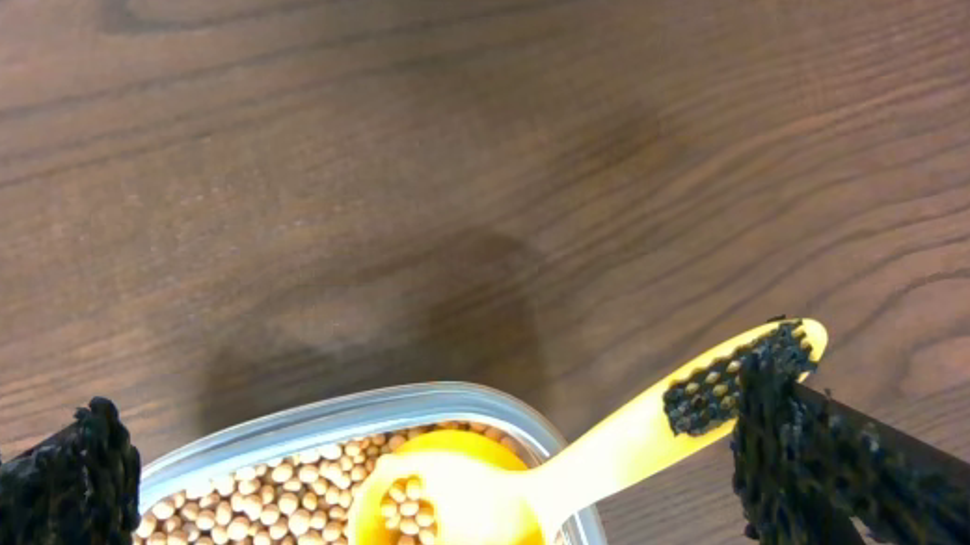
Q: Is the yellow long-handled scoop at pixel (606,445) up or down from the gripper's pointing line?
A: Down
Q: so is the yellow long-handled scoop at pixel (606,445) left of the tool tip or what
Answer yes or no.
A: No
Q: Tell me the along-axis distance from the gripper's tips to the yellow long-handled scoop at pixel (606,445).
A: 0.058 m
